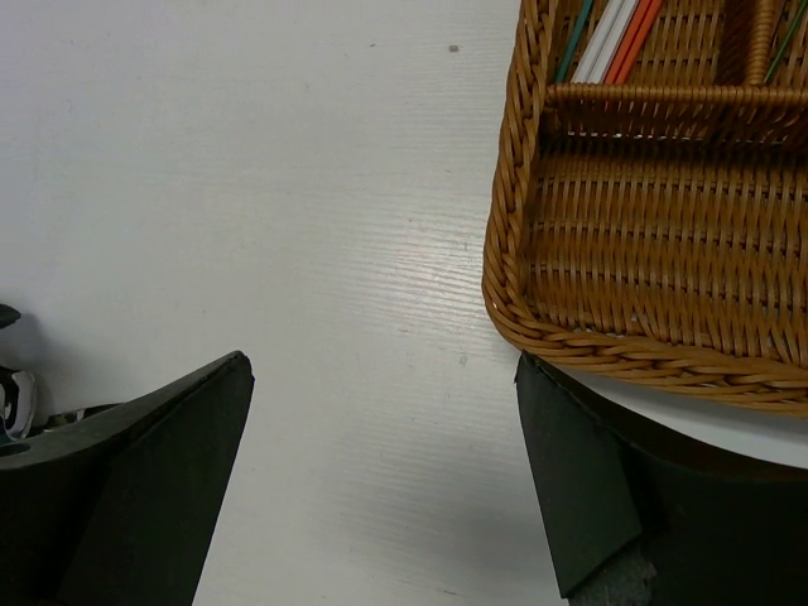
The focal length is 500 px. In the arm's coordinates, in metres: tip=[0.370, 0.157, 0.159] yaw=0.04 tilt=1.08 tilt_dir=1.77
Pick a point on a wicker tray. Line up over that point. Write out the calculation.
Wicker tray: pixel (647, 239)
Spot straight below the gripper: (463, 379)
Gap right in the picture ~ 0.101 m
Gap up in the picture ~ 0.073 m
Picture right, in the arm's axes = (cos(yaw), sin(yaw)) = (cos(0.04), sin(0.04)) = (0.999, 0.040)
Picture up, in the arm's axes = (-sin(yaw), cos(yaw)) = (-0.040, 0.999)
Move = gap right * picture right + gap up * picture up = 0.101 * (0.999, 0.040) + 0.073 * (-0.040, 0.999) = (0.098, 0.077) m
New position = tip + move = (0.370, 0.157) + (0.098, 0.077) = (0.468, 0.234) m
Distance to move = sqrt(0.098**2 + 0.077**2) = 0.125 m
Lined up already (within 0.02 m)? 0.125 >= 0.02, so no
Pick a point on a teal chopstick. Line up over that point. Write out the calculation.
Teal chopstick: pixel (576, 37)
Spot straight below the gripper: (463, 379)
Gap right in the picture ~ 0.072 m
Gap up in the picture ~ 0.191 m
Picture right, in the arm's axes = (cos(yaw), sin(yaw)) = (cos(0.04), sin(0.04)) = (0.999, 0.040)
Picture up, in the arm's axes = (-sin(yaw), cos(yaw)) = (-0.040, 0.999)
Move = gap right * picture right + gap up * picture up = 0.072 * (0.999, 0.040) + 0.191 * (-0.040, 0.999) = (0.064, 0.194) m
New position = tip + move = (0.370, 0.157) + (0.064, 0.194) = (0.434, 0.351) m
Distance to move = sqrt(0.064**2 + 0.194**2) = 0.204 m
Lined up already (within 0.02 m)? 0.204 >= 0.02, so no
